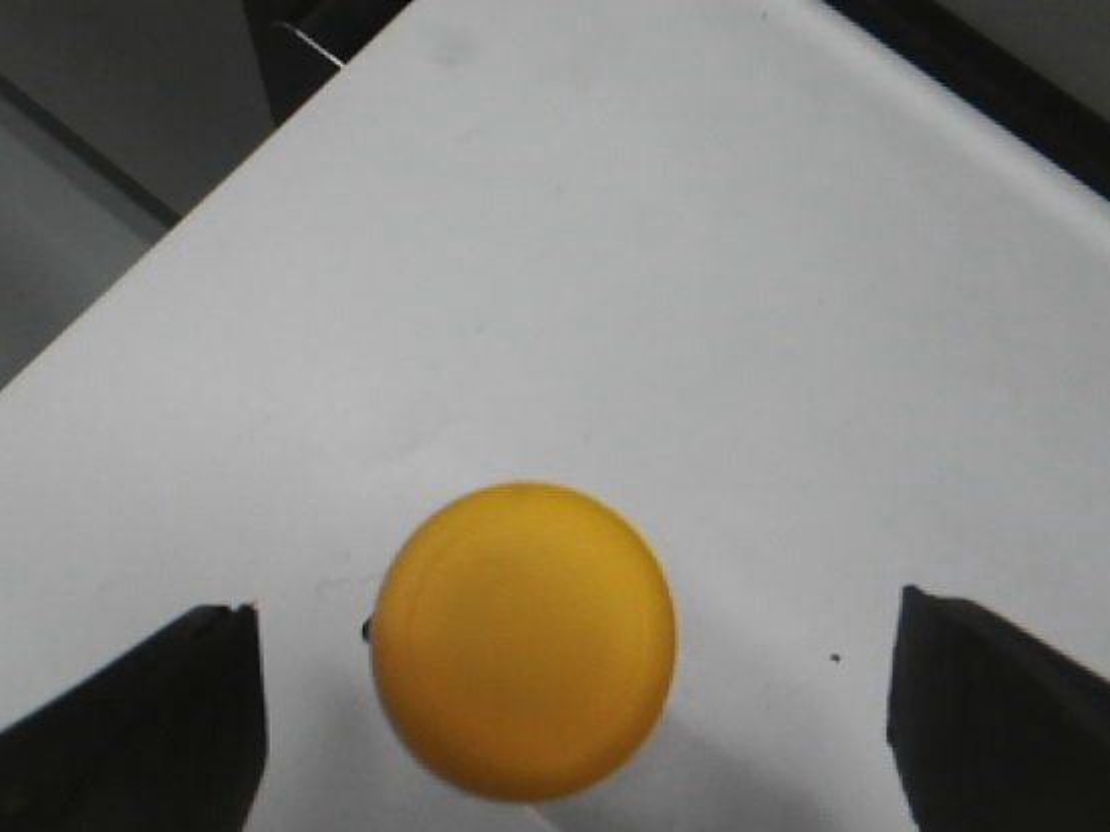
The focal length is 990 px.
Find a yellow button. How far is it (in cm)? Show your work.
Pixel: (524, 615)
Endpoints: (474, 790), (574, 491)
Span in the image = √((574 - 474)² + (790 - 491)²) = 315 px
Real span ≈ 3.9 cm
Depth = focal length × real span / span in the image = 990 × 3.9 / 315 = 12.3 cm
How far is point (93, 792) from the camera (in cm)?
7.6
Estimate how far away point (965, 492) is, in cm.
22.1
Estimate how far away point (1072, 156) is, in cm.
24.9
